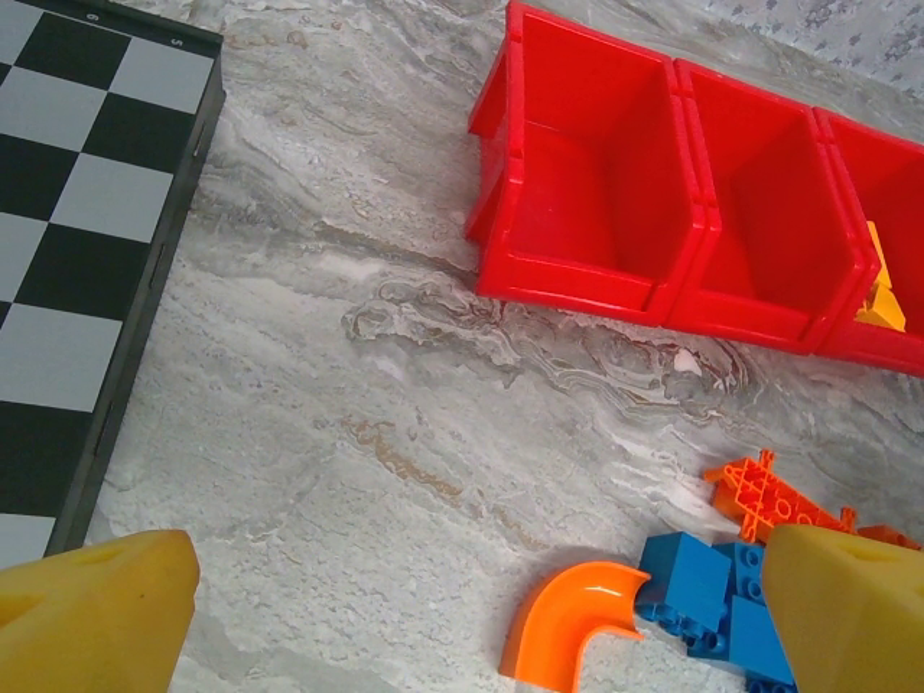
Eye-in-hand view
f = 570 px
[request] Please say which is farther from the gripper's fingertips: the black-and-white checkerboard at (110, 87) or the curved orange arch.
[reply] The black-and-white checkerboard.
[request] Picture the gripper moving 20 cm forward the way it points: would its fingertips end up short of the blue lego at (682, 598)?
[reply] No.
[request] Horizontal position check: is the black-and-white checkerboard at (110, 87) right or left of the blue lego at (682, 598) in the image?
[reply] Left.
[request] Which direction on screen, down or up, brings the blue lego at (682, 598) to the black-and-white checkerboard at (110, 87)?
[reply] Up.
